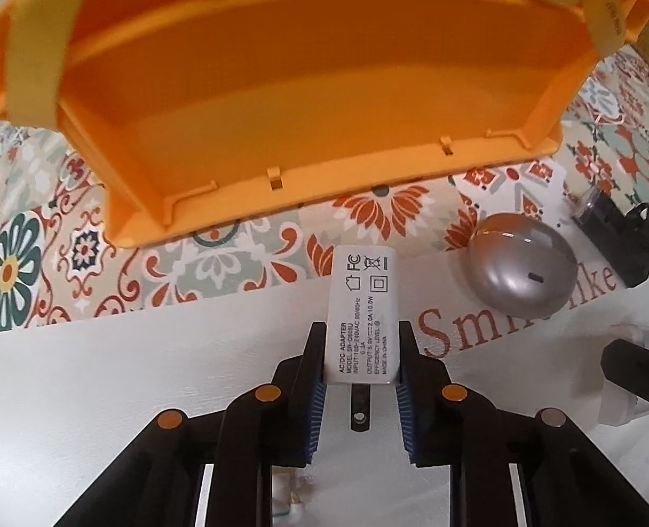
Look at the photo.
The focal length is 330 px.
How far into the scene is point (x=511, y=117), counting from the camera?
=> 15.5 cm
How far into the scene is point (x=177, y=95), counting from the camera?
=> 9.8 cm
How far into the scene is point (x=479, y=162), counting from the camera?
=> 16.5 cm
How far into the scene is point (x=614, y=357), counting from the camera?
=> 9.4 cm
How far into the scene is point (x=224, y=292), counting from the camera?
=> 15.6 cm
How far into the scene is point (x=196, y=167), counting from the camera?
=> 13.8 cm
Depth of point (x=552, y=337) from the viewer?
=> 14.3 cm
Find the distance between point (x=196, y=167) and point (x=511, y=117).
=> 17.3 cm
